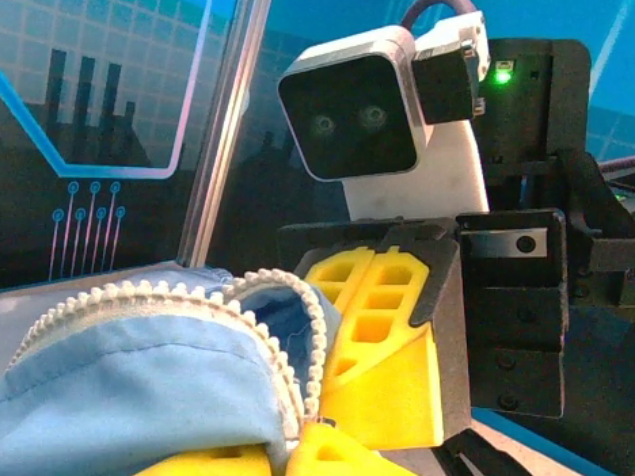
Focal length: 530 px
The distance between the lens and point 506,294 is 17.9 cm.
The picture puts point 34,86 at a depth of 61.8 cm.
The camera is separated from point 556,164 by 24.9 cm.
Between point 68,58 and point 462,114, the more distant from the lens is point 68,58.
A string stretched from point 68,58 to point 331,351 would measure 65.2 cm.
